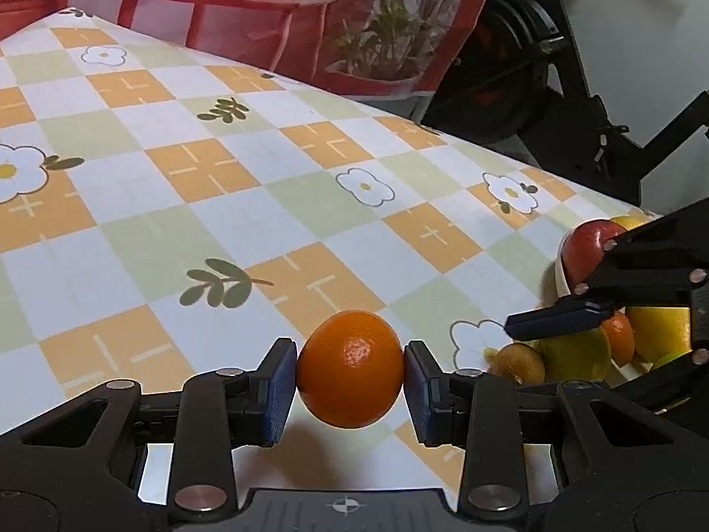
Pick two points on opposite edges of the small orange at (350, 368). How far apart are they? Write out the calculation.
True size ≈ 3.7 cm
Opposite edges: (350, 311), (350, 428)
Size in the image = 428 - 311 = 117 px
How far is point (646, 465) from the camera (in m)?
0.059
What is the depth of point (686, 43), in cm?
112.2
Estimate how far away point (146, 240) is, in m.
0.239
